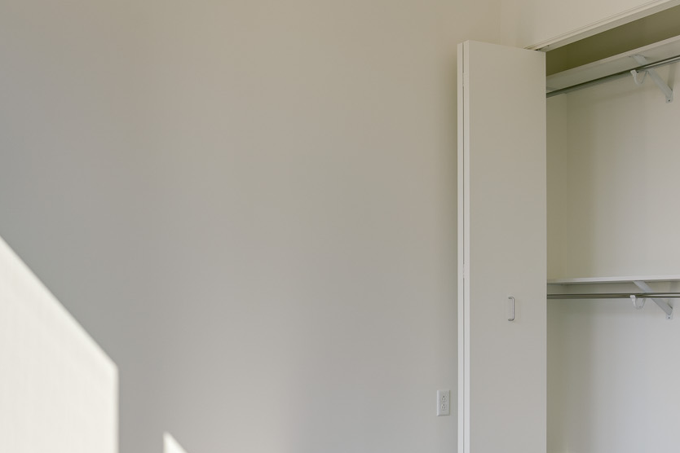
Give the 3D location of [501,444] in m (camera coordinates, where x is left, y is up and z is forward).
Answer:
(-0.72, -1.00, 3.83)

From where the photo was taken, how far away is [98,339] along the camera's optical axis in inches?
115

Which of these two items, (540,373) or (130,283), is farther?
(540,373)

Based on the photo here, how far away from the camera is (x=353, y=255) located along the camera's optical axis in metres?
3.63

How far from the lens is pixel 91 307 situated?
115 inches

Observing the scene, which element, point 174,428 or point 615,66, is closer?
point 174,428

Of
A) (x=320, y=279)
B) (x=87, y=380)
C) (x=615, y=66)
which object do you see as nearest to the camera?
(x=87, y=380)

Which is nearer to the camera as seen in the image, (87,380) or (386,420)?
(87,380)

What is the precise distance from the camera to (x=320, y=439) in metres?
3.46

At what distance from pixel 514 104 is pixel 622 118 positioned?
0.79 m

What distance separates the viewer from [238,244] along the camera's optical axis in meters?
3.31

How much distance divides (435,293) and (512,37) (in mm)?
1327

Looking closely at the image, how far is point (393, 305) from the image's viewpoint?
373 cm

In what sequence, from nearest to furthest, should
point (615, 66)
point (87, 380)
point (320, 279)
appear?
point (87, 380)
point (320, 279)
point (615, 66)

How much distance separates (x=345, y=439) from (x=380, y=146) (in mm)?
1292

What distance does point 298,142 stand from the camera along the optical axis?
352 cm

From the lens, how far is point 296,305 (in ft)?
11.3

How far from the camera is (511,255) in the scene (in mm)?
3944

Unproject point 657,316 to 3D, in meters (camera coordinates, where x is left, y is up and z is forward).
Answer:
(-1.53, -0.46, 4.28)

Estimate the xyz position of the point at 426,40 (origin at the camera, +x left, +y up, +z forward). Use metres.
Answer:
(-0.38, 0.84, 3.98)

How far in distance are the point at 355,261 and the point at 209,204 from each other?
0.73m

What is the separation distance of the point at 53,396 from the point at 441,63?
2.33m

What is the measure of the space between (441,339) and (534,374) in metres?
0.48
